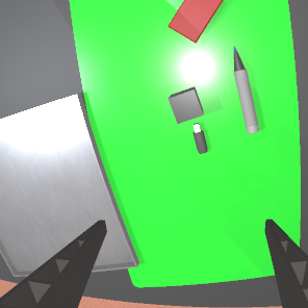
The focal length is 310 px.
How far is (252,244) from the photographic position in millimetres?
483

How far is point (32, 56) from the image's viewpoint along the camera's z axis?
43.7cm

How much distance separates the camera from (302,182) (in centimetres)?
43.8

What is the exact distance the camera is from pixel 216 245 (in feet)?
1.616

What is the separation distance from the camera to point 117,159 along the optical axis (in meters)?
0.468

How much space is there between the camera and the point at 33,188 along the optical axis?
0.505 meters

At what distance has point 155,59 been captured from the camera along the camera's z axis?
1.354 ft

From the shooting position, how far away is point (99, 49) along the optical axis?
419mm
